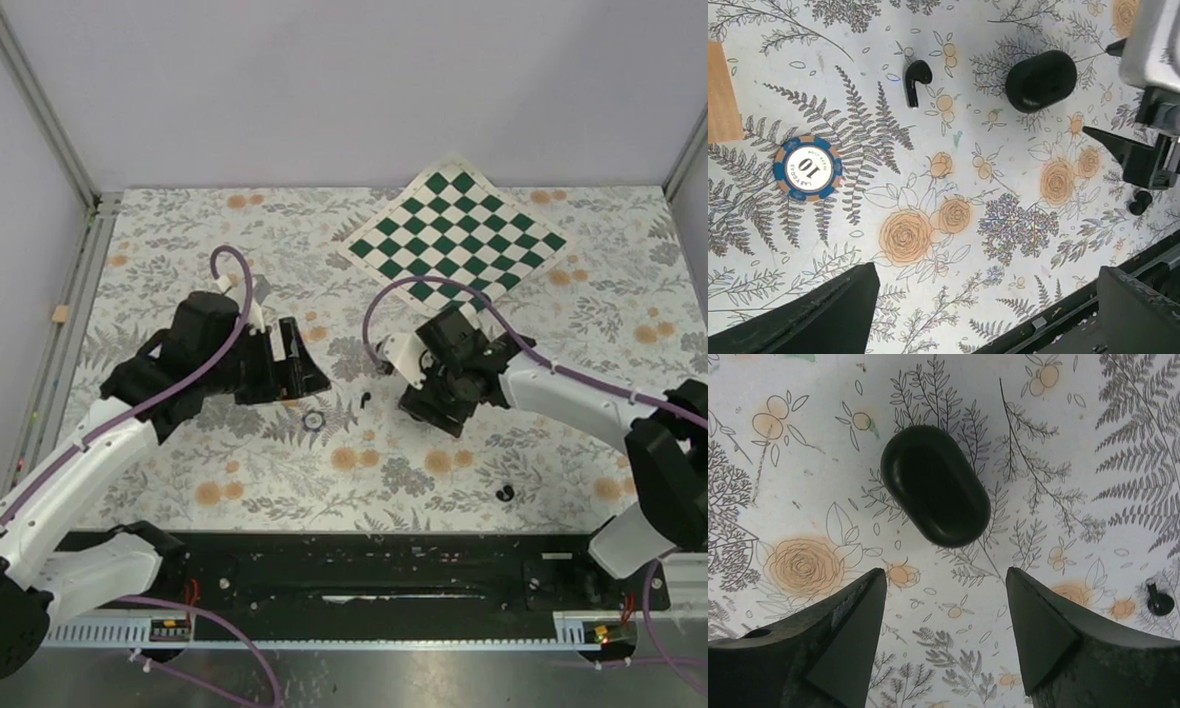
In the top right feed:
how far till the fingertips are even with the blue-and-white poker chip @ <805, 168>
0.116 meters
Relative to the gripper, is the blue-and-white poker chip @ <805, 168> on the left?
yes
